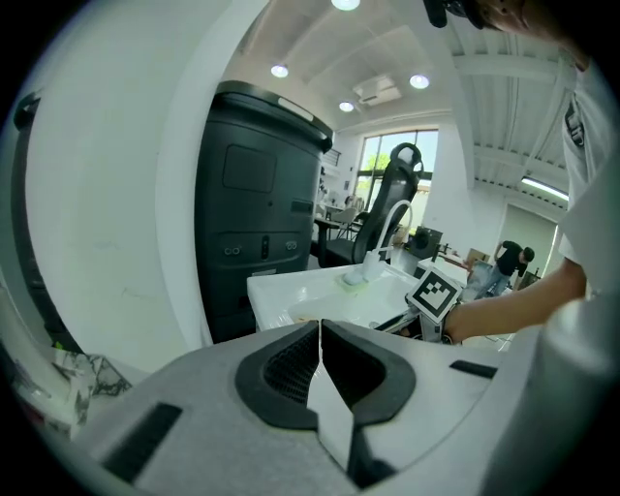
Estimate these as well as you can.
Could you work out the distance between the point at (423, 242) and the point at (294, 303)?
Options: 25.8 in | 90.2 in | 48.3 in | 168.5 in
168.5 in
The point at (294, 303) — depth?
Options: 27.8 in | 14.8 in | 97.1 in | 51.9 in
14.8 in
How far does the point at (390, 124) lie from the point of view of this shot?
Options: 101.7 in | 281.8 in | 169.2 in | 469.2 in
169.2 in
